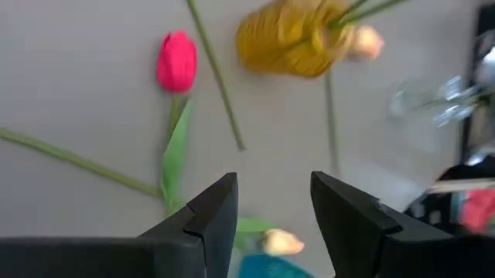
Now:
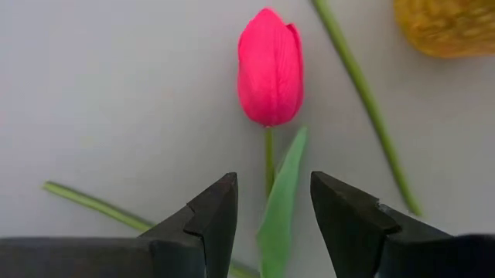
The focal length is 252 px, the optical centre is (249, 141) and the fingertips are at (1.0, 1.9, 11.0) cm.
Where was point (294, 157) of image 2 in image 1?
[185, 115]
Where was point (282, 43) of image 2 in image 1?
[188, 51]
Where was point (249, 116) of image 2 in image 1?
[163, 86]
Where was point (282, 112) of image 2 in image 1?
[185, 86]
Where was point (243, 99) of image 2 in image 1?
[160, 77]
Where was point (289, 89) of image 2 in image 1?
[190, 75]
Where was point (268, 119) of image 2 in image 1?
[178, 88]
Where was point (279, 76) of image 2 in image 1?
[186, 67]
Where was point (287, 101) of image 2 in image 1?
[188, 81]
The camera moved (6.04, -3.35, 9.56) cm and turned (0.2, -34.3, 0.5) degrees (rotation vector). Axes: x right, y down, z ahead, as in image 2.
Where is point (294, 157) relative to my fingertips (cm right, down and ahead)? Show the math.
Match in image 1: (185, 115)
Lens distortion: small
Corrected for the turn = (185, 115) rotated by (-0.2, 34.3, -0.5) degrees = (341, 115)
Shift in x = 341 − 294 = 47 px
Pixels from centre = 341 − 249 = 92 px
Depth = (focal length × move right − pixels from centre × move ahead) ÷ shift = (252 × 6.04 − 92 × 9.56) ÷ 47 = (1522.08 − 879.52) ÷ 47 = 642.56 ÷ 47 = 13.7 cm
Right of the camera = (x − centre x) × depth ÷ focal length = (294 − 249) × 13.7 ÷ 252 = 2.4 cm
Down from the camera = (y − centre y) × depth ÷ focal length = (157 − 141) × 13.7 ÷ 252 = 0.9 cm
From the fingertips = (right, down, depth) − fingertips = (2.4, 0.9, 13.7) − (1.0, 1.9, 11.0) = (1.4, -1.0, 2.7) cm
Between the fingers? no
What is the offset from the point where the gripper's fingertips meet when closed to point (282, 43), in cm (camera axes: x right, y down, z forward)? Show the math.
Match in image 1: (188, 51)
Lens distortion: small
Corrected for the turn = (188, 51) rotated by (-0.2, 34.3, -0.5) degrees = (343, 48)
Shift in x = 343 − 282 = 61 px
Pixels from centre = 343 − 249 = 94 px
Depth = (focal length × move right − pixels from centre × move ahead) ÷ shift = (252 × 6.04 − 94 × 9.56) ÷ 61 = (1522.08 − 898.64) ÷ 61 = 623.44 ÷ 61 = 10.2 cm
Right of the camera = (x − centre x) × depth ÷ focal length = (282 − 249) × 10.2 ÷ 252 = 1.3 cm
Down from the camera = (y − centre y) × depth ÷ focal length = (43 − 141) × 10.2 ÷ 252 = -4.0 cm
From the fingertips = (right, down, depth) − fingertips = (1.3, -4.0, 10.2) − (1.0, 1.9, 11.0) = (0.3, -5.9, -0.8) cm
Between the fingers? no
